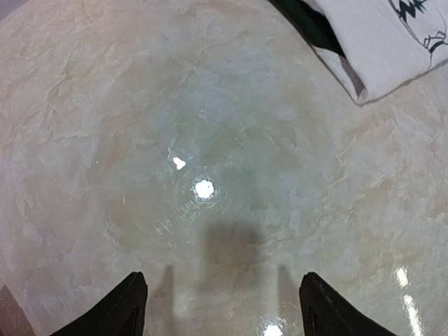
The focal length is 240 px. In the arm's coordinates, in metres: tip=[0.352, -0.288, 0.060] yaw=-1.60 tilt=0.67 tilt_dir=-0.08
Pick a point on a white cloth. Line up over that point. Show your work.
White cloth: pixel (393, 40)
Going straight down, the gripper lands at: (219, 264)
Offset right in the image ≈ 0.157 m
Offset up in the image ≈ 0.178 m
Image right, in the arm's axes = (cos(yaw), sin(yaw)) = (cos(-1.60), sin(-1.60)) = (-0.029, -1.000)
Image up, in the arm's axes = (-sin(yaw), cos(yaw)) = (1.000, -0.029)
Move = offset right * image right + offset up * image up = 0.157 * (-0.029, -1.000) + 0.178 * (1.000, -0.029) = (0.173, -0.162) m
Target = tip + move = (0.352, -0.288) + (0.173, -0.162) = (0.525, -0.450) m
Distance to move = sqrt(0.173^2 + (-0.162)^2) = 0.237 m
Lined up before moving (within 0.02 m)? 0.237 >= 0.02, so no
